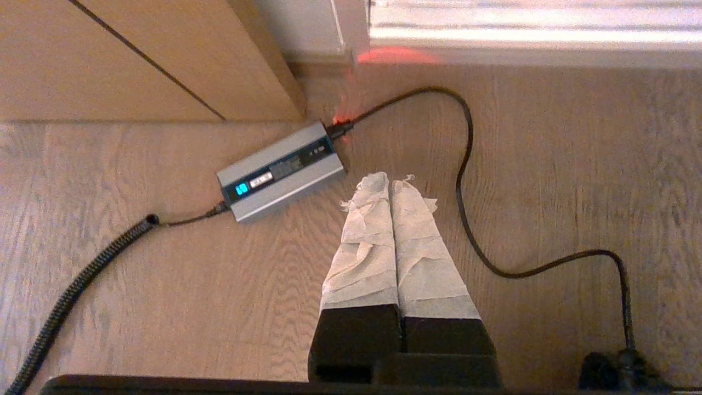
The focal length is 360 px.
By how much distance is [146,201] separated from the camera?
0.729 m

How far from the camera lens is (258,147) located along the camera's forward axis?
72.0 centimetres

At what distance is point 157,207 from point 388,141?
1.591 feet

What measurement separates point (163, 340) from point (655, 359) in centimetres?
89.0

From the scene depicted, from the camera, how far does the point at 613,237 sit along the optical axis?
64.3cm

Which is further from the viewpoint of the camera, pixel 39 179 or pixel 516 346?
pixel 39 179

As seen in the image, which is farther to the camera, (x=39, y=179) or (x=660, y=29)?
(x=39, y=179)

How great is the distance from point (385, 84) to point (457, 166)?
0.217m

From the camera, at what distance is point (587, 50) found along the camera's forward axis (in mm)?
646

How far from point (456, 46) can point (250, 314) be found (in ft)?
2.090

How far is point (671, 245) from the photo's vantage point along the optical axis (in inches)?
24.96

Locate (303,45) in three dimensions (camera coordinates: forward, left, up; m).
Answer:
(0.656, 0.087, 0.288)

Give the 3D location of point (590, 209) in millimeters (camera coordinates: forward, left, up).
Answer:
(653, -440, -13)

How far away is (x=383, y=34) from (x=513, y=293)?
0.530m

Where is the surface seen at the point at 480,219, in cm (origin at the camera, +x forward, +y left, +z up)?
(66.7, -24.2, -3.2)

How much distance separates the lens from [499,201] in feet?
2.194

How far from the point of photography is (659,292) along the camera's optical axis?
0.625 metres

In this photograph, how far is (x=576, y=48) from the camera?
64.5 centimetres

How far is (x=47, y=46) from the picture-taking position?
0.455m

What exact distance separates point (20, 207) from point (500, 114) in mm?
1010
